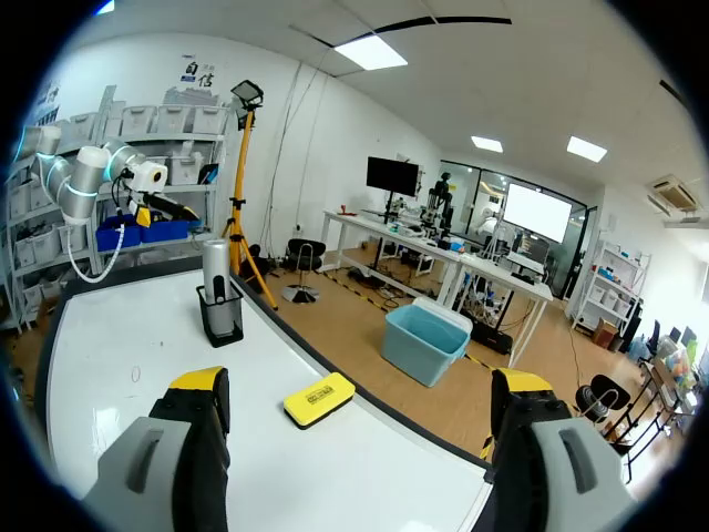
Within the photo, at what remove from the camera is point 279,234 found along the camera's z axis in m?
2.85

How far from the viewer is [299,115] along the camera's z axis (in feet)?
7.68

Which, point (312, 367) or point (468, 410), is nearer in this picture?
point (312, 367)

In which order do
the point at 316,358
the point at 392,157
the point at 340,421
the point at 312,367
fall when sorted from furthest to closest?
1. the point at 392,157
2. the point at 316,358
3. the point at 312,367
4. the point at 340,421

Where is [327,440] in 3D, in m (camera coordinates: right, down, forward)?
(-0.045, 0.232, 0.258)

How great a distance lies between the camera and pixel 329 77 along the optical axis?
233.1cm

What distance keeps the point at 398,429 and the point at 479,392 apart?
1.44m

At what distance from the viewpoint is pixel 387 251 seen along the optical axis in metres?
4.19

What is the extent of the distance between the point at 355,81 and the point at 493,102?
1.90m

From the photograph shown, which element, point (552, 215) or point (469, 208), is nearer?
point (552, 215)

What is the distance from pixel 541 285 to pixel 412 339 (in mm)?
1208

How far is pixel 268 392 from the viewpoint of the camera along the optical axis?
0.31 m

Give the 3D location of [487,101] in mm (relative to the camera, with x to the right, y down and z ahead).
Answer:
(1640, -2184, 2069)

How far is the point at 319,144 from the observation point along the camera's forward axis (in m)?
2.75

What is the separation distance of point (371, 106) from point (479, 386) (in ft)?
12.89

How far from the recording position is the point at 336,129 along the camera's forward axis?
9.245ft

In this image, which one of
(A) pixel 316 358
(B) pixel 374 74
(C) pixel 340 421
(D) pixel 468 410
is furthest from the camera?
(B) pixel 374 74

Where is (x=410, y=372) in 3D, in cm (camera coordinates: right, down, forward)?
(33.7, 68.3, 144.4)

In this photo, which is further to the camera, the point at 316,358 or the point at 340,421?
the point at 316,358

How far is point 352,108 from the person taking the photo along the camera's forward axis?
2846 millimetres

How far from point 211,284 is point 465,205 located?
5924 millimetres

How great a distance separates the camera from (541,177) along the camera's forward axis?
3823 millimetres

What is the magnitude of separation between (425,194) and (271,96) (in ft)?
14.14
